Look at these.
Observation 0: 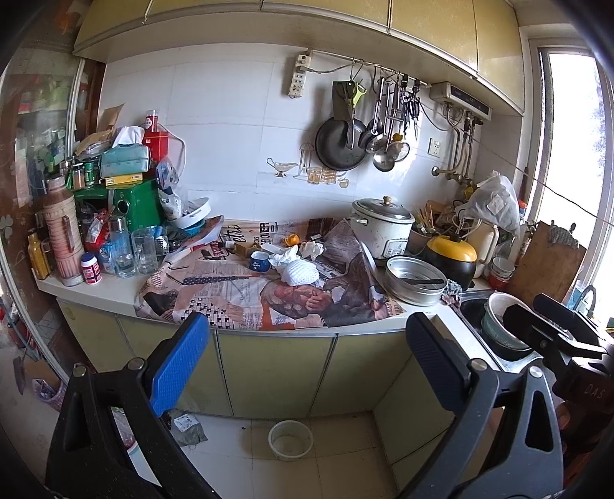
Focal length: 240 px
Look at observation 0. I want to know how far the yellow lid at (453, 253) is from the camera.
I'd say 0.759 m.
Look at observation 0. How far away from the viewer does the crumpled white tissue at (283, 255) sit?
Depth: 0.773 m.
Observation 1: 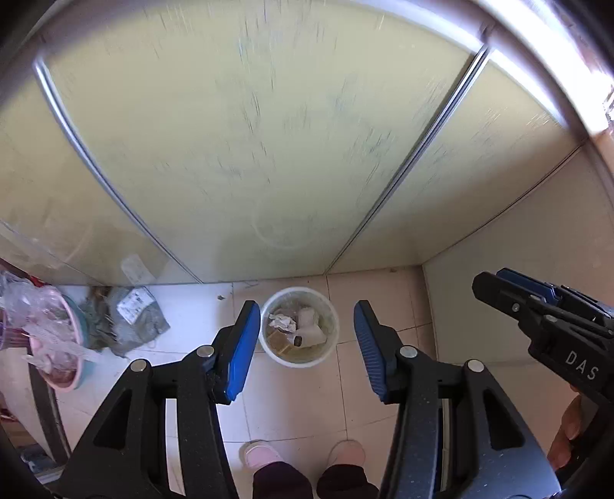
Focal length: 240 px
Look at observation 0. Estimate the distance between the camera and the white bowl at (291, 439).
Its depth is about 0.781 m.
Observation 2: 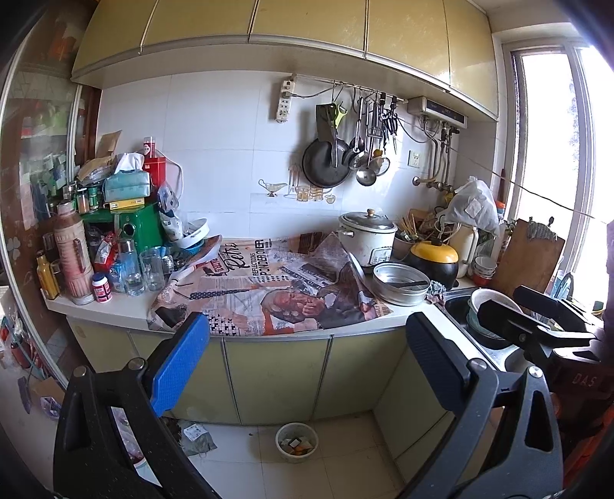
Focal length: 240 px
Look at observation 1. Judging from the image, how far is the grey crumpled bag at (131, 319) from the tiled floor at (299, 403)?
Approximately 0.528 m.
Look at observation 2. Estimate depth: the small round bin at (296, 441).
0.774 m, roughly.
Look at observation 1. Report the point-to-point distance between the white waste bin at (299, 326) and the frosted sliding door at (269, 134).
0.466 m
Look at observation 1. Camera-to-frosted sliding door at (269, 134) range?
Close to 0.173 m.
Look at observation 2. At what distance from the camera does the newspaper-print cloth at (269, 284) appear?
That's 0.807 m.
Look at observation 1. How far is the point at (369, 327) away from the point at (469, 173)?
~0.270 m
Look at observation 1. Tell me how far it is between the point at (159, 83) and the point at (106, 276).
About 0.573 m.
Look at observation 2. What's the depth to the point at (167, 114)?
Around 0.790 m.
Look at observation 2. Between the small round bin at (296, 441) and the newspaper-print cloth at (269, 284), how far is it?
Close to 0.727 m.
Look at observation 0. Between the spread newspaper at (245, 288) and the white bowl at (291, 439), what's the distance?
Around 0.744 m.
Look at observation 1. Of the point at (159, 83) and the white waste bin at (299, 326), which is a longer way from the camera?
That would be the white waste bin at (299, 326).
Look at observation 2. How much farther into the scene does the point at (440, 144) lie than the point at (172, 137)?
The gap is 0.201 m.
